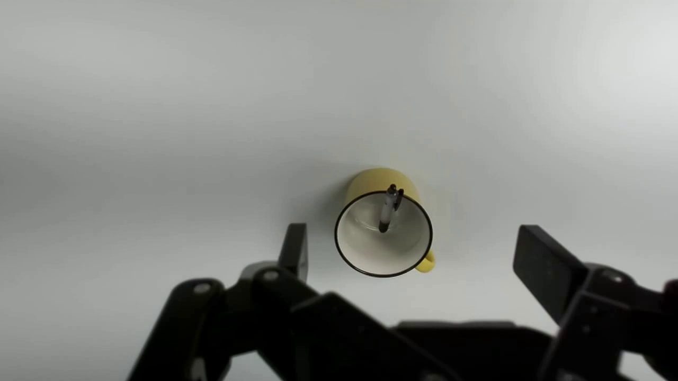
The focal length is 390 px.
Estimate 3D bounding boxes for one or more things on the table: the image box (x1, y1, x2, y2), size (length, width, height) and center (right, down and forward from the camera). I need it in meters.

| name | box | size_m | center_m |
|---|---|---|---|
| yellow enamel mug | [334, 168, 435, 277] | [0.103, 0.097, 0.090] | [0.045, 0.029, 0.403] |

